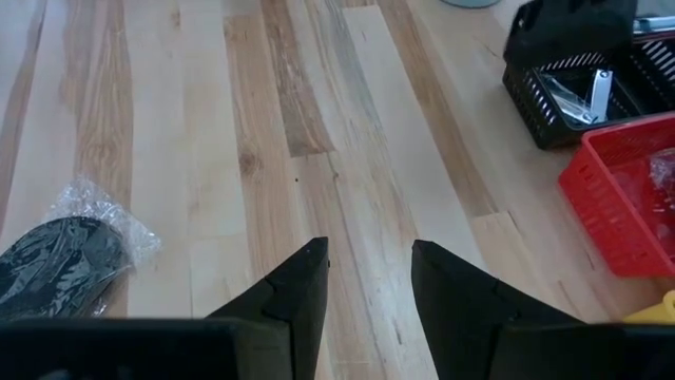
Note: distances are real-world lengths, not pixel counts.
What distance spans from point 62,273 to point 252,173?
5.84 inches

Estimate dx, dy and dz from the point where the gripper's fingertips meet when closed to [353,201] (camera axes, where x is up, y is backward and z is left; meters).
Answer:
(0.011, -0.174, -0.003)

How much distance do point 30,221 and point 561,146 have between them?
1.450 feet

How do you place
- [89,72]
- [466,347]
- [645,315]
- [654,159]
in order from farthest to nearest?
[89,72], [654,159], [645,315], [466,347]

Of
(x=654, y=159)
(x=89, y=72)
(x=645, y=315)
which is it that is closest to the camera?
(x=645, y=315)

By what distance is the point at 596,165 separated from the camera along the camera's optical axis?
248 millimetres

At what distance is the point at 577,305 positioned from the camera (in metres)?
0.256

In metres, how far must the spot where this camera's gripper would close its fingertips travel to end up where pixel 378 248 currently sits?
0.161

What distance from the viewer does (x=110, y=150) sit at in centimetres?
29.1

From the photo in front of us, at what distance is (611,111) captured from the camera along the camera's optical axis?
336 mm

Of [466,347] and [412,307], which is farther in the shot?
[412,307]

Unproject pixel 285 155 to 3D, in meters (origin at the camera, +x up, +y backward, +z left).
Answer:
(0.031, -0.299, 0.046)

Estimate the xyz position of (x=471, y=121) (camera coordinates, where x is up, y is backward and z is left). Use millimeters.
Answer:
(66, -327, -128)

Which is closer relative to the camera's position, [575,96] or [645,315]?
[645,315]

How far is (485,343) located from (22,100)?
1.350 ft

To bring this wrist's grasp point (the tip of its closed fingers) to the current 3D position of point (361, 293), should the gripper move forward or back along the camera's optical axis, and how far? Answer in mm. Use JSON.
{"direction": "forward", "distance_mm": 142}

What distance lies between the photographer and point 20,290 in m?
0.228

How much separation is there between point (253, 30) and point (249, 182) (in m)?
0.183

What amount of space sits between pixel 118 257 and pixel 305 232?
0.136 meters

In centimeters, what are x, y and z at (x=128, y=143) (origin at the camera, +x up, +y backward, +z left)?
(4.2, -29.5, 18.1)

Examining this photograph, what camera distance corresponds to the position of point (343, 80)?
340 millimetres

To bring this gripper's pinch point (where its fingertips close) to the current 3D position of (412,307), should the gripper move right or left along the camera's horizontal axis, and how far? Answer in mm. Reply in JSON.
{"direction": "right", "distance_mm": 44}

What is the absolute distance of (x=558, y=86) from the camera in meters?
0.335

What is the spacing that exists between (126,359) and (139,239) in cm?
25.7

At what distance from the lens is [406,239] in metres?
0.272

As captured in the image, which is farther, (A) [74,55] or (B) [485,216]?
(A) [74,55]

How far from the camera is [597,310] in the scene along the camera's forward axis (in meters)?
0.255
